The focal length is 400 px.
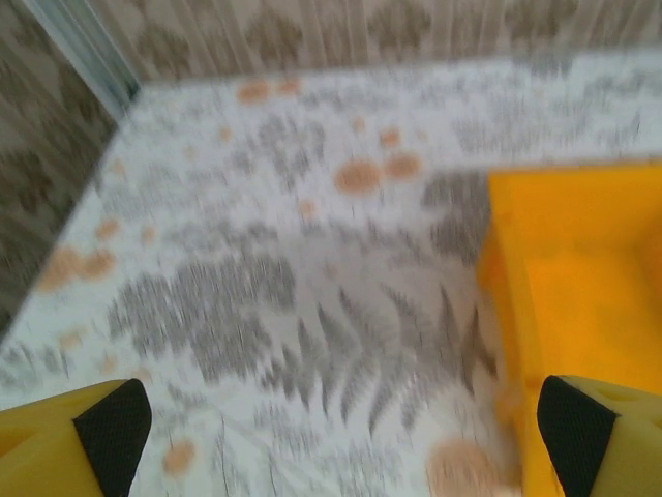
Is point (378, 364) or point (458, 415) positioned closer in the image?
point (458, 415)

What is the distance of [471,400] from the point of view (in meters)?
0.248

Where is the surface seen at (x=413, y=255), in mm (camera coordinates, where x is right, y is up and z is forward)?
(60, -5, 308)

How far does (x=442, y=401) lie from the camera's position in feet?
0.822

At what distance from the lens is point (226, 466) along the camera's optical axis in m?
0.250

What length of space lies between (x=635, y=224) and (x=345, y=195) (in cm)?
20.8

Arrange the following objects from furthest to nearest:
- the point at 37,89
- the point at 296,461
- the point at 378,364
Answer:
1. the point at 37,89
2. the point at 378,364
3. the point at 296,461

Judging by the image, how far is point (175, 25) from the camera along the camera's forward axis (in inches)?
17.96

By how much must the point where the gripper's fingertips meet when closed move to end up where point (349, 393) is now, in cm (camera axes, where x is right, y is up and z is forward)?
(0.8, -6.0, 16.8)

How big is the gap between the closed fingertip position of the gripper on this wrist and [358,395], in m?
0.178

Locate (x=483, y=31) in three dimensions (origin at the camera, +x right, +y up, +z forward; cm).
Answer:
(15.7, 22.9, 42.0)

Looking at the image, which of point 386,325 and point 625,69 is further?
point 625,69

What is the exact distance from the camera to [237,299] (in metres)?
0.312

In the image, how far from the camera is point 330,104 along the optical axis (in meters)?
0.417

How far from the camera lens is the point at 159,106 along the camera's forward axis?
1.522 feet

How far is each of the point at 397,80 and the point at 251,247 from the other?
0.237 metres

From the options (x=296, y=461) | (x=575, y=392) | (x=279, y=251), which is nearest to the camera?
(x=575, y=392)

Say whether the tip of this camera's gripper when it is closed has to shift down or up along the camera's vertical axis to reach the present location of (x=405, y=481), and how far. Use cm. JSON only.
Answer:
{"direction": "down", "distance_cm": 10.0}

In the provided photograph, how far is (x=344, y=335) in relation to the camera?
283mm

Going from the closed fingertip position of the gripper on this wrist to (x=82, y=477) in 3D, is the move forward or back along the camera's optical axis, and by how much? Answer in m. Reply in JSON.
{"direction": "back", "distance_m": 0.022}

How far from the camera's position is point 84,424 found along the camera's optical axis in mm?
72

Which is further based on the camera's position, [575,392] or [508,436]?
[508,436]

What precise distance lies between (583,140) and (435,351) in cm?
22.9

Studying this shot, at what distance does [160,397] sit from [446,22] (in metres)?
0.438

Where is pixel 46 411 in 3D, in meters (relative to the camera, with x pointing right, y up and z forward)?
(-0.054, -0.030, 0.074)

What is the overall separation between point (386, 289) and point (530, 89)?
251 millimetres

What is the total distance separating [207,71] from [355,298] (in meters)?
0.371
